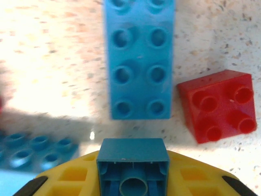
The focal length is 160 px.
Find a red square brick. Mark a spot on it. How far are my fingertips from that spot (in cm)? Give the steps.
Where the fingertips would meet: pixel (133, 158), depth ≈ 9.3 cm
Red square brick: pixel (220, 106), depth ≈ 8.0 cm
Forward = object depth - fingertip depth = 8.0 - 9.3 = -1.3 cm
Right of the fingertips ≈ 4.3 cm
Down from the fingertips ≈ -3.1 cm
Straight-line distance = √(forward² + right² + down²) = √((-1.3)² + 4.3² + (-3.1)²) = 5.5 cm
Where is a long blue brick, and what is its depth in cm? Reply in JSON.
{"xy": [139, 61], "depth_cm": 7.4}
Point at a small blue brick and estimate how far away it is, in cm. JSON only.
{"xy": [132, 162], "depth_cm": 7.3}
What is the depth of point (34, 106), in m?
0.104
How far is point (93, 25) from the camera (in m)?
0.090
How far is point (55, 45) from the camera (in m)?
0.093
